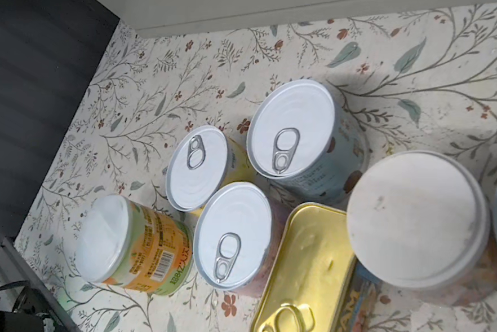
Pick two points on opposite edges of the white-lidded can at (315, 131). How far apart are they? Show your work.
True size ≈ 6.7 cm
Edge pixels: (280, 186), (335, 102)
Apparent size = √((335 − 280)² + (186 − 102)²) = 100 px
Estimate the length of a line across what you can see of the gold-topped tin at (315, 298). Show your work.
True size ≈ 6.5 cm
Edge pixels: (268, 282), (367, 316)
Apparent size = √((367 − 268)² + (316 − 282)²) = 105 px
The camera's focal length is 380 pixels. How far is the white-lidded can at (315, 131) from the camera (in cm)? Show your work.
Distance from the camera = focal length × true size ÷ apparent size = 380 × 6.7 ÷ 100 = 25.5 cm
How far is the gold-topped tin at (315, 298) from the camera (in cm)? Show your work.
Distance from the camera = focal length × true size ÷ apparent size = 380 × 6.5 ÷ 105 = 23.5 cm
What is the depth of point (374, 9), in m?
0.340
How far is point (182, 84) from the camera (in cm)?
51.7
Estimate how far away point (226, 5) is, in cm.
44.4
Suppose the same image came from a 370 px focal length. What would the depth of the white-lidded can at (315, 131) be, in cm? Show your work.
Distance from the camera = focal length × true size ÷ apparent size = 370 × 6.7 ÷ 100 = 24.8 cm
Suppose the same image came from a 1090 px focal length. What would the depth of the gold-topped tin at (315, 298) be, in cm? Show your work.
Distance from the camera = focal length × true size ÷ apparent size = 1090 × 6.5 ÷ 105 = 67.5 cm
